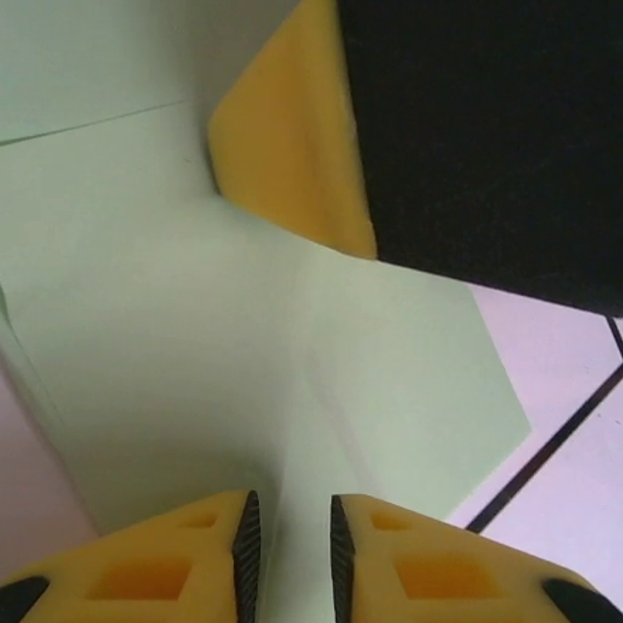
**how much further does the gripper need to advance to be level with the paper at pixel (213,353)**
Approx. 1.7cm.

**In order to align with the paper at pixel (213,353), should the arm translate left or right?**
The answer is left.

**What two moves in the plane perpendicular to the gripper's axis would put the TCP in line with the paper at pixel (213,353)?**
It's 1.5cm to the left and 2.2cm up.

